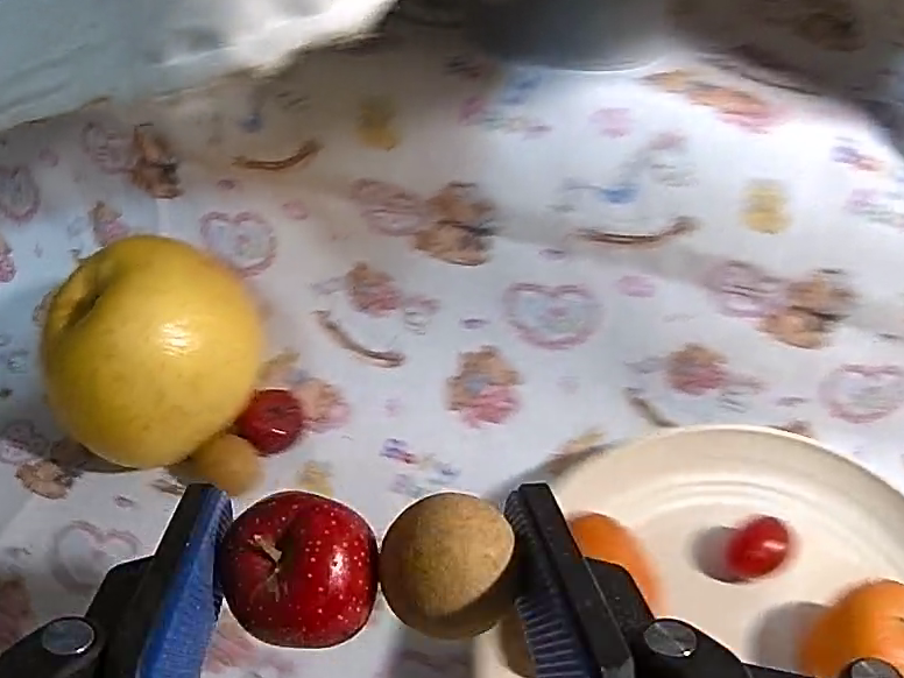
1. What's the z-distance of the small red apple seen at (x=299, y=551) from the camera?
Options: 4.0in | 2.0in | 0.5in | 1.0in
4.0in
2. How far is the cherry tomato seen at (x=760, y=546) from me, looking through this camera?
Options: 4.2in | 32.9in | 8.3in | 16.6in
8.3in
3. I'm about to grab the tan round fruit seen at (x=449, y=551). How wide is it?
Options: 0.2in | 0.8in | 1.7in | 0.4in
0.8in
